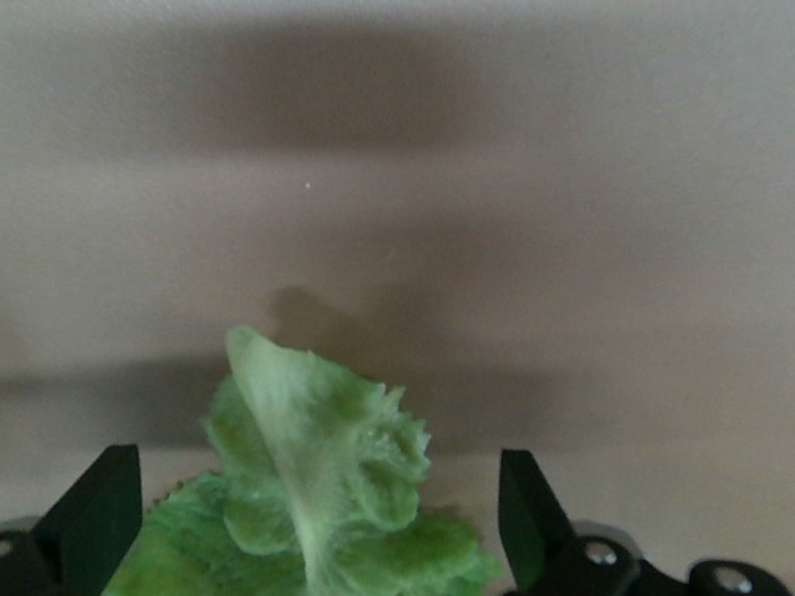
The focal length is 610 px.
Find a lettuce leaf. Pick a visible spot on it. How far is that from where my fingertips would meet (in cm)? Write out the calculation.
Where the fingertips would meet: pixel (326, 464), depth ≈ 16.4 cm
Lettuce leaf: pixel (308, 527), depth ≈ 16.3 cm
Ahead = object depth − fingertip depth = 16.3 − 16.4 = -0.1 cm
Right of the fingertips ≈ -0.5 cm
Down from the fingertips ≈ 1.7 cm
Total distance = √(ahead² + right² + down²) = √((-0.1)² + (-0.5)² + 1.7²) = 1.8 cm
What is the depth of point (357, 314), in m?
0.167
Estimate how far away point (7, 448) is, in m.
0.182
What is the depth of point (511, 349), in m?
0.171
